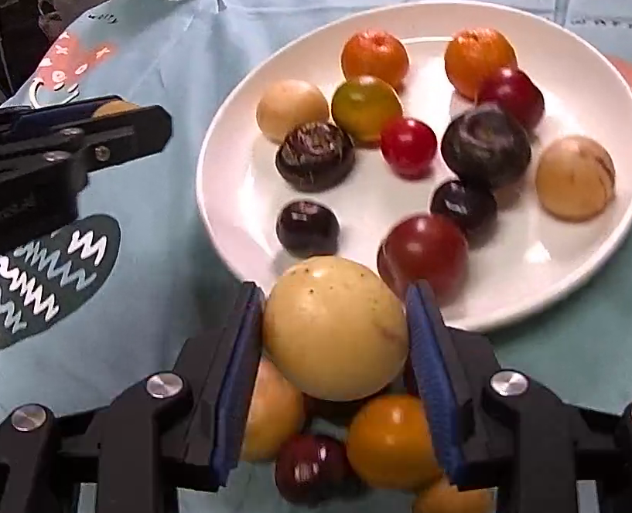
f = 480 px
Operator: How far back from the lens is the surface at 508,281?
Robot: 8.1 inches
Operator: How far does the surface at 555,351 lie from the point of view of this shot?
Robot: 7.5 inches
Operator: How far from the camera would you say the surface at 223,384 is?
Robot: 3.4 inches
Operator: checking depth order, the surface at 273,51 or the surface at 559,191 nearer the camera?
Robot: the surface at 559,191
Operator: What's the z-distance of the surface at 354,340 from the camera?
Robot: 4.3 inches
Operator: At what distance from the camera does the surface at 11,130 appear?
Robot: 5.9 inches
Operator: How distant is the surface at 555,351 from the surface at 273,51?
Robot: 12.8 inches
